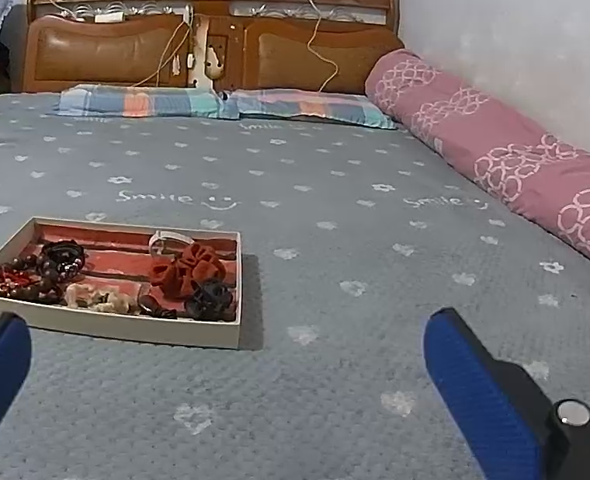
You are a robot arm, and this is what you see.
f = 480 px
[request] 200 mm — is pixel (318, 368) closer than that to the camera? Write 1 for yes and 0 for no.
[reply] 0
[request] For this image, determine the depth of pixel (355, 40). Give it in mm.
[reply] The depth is 2044 mm.
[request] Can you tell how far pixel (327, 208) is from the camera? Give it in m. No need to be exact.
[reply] It's 0.95 m away.
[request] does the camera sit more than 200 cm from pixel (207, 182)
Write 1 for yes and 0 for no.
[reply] 0
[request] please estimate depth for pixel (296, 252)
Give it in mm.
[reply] Somewhere near 752 mm.
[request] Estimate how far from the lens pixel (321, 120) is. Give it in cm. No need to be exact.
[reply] I'd say 174 cm.
